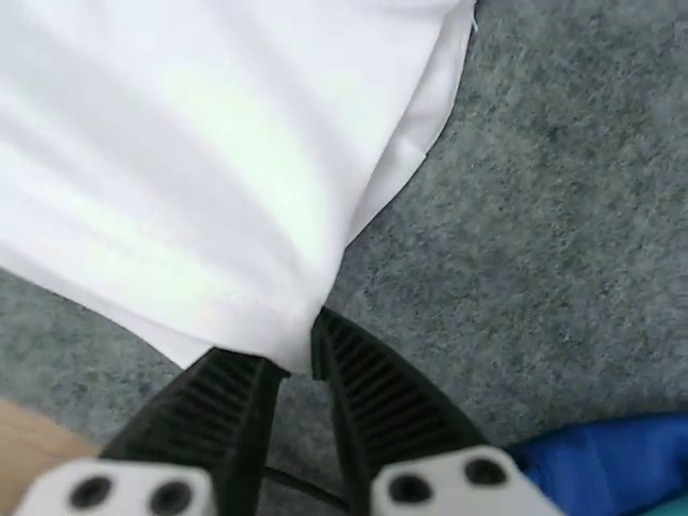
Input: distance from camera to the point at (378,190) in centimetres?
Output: Roughly 15.8 centimeters
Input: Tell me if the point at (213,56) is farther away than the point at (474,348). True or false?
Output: False
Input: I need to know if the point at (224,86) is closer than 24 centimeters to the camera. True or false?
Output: True
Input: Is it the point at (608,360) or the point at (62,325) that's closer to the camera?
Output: The point at (62,325)
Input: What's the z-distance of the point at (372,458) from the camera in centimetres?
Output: Roughly 8.3 centimeters
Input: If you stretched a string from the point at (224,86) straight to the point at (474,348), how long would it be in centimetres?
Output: Roughly 12.6 centimeters
